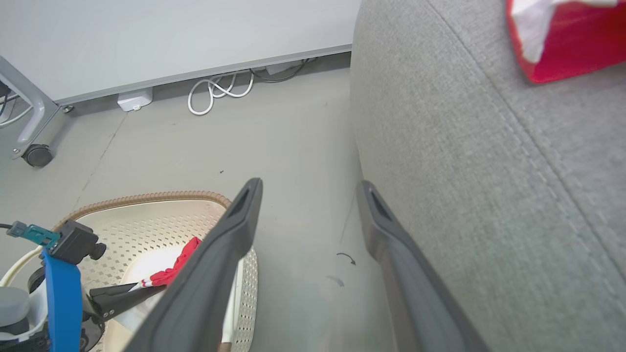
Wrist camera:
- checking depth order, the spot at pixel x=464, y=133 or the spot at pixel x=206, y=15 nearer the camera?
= spot at pixel x=464, y=133
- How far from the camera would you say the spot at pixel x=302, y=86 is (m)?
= 0.674
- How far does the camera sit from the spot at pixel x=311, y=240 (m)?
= 0.422
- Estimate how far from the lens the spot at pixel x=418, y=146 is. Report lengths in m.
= 0.154
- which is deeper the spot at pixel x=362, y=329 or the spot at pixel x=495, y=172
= spot at pixel x=362, y=329
